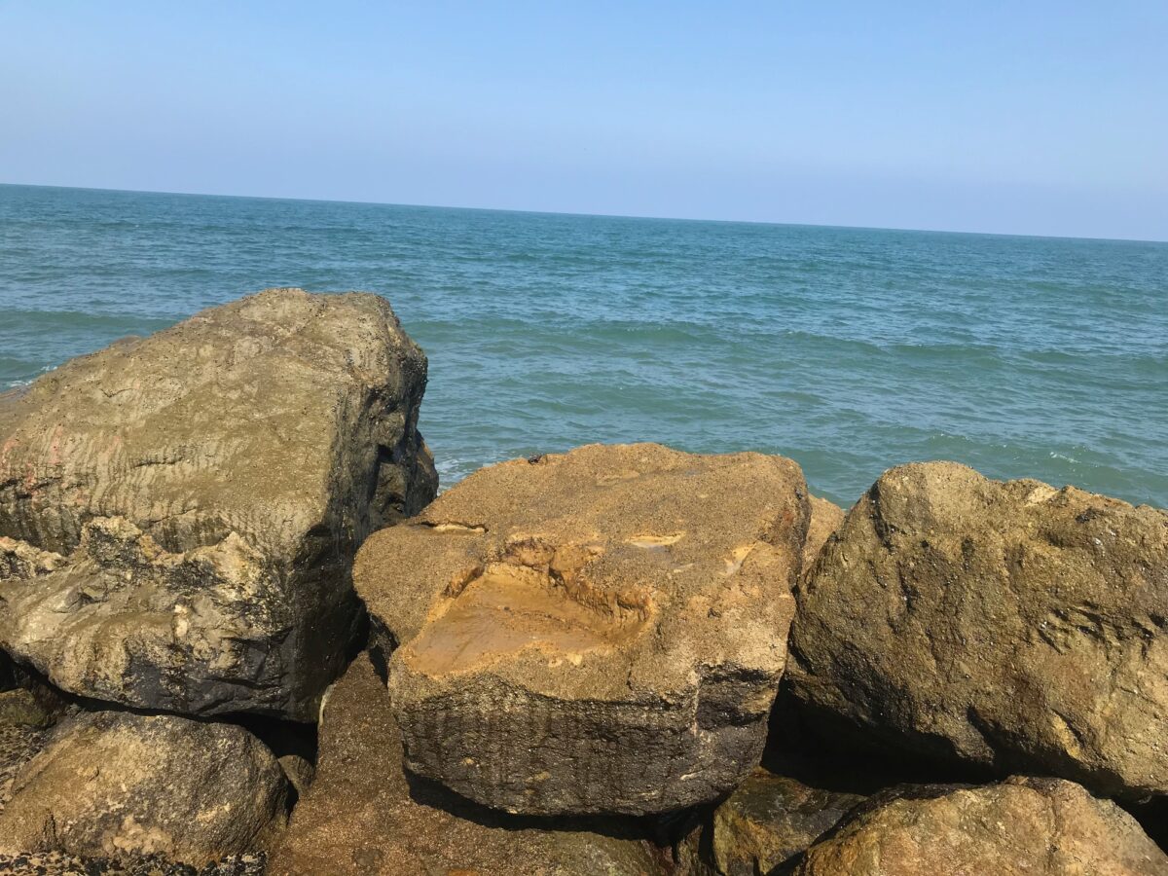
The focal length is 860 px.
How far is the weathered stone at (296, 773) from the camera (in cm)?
353.9
